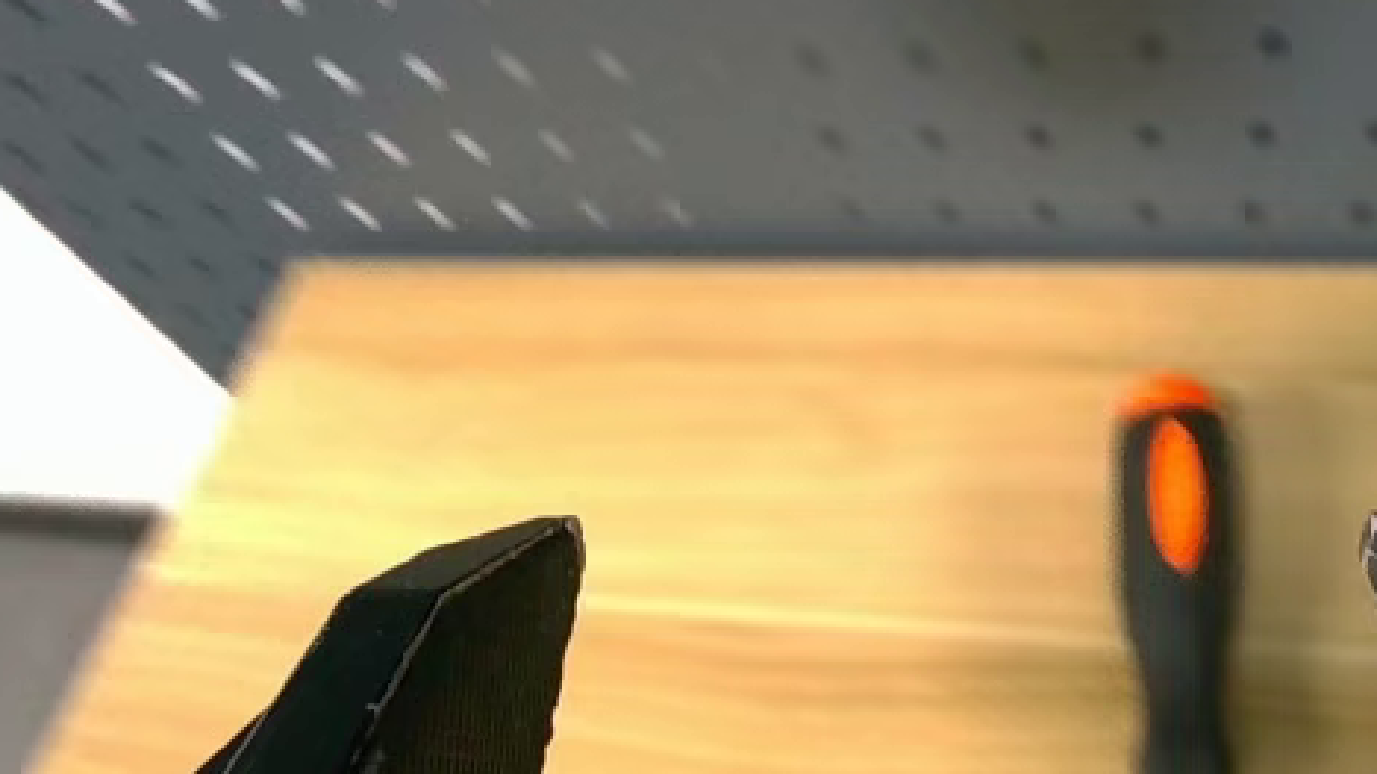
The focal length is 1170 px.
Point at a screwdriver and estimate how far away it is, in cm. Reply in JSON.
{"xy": [1172, 437], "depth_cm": 23.9}
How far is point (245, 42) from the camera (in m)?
0.311
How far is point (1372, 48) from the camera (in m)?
0.244
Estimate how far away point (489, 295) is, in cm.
30.9
